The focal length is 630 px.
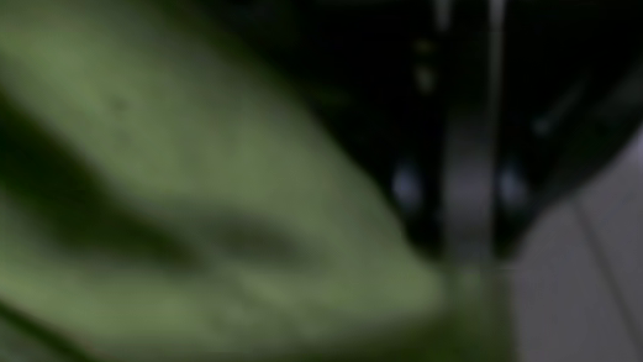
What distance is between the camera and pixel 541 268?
0.466ft

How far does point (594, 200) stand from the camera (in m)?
0.14

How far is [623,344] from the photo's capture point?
0.14 metres

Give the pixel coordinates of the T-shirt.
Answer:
(63, 213)

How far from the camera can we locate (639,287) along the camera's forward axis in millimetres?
145
